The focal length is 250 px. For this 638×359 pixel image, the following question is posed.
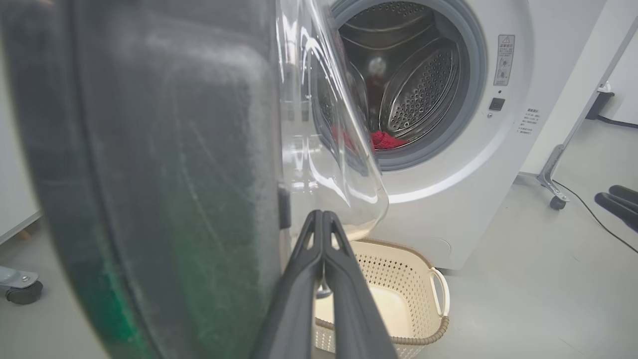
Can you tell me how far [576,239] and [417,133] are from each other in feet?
2.64

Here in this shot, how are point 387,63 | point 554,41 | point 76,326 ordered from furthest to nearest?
point 387,63 > point 76,326 > point 554,41

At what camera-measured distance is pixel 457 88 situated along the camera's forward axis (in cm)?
42.3

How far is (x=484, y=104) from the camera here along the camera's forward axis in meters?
0.41

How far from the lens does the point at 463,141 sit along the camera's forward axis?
0.45 m

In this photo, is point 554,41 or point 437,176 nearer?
point 554,41

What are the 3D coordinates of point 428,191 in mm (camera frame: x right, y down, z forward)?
(229, 34, 509)

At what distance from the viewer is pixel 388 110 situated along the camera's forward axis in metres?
0.74

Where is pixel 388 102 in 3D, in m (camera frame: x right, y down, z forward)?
(0.207, -0.223, 0.735)

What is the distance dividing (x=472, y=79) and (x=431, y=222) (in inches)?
12.12

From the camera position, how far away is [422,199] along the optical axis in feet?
1.68

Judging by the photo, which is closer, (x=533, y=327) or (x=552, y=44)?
(x=552, y=44)

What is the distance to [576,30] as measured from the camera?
12.78 inches

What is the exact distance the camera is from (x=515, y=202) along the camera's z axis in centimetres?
95.4

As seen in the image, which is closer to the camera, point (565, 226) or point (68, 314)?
point (68, 314)

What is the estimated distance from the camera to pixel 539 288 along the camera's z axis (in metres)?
0.63

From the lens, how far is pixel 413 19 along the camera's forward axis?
22.43 inches

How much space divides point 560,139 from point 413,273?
0.94 metres

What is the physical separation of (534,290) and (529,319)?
110mm

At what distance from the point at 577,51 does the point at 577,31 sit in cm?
2.8

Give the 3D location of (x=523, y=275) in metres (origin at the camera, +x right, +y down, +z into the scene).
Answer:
(0.574, 0.282, 0.663)

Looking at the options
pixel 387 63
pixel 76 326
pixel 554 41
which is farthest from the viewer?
pixel 387 63

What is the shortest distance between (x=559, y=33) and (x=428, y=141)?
0.24 meters
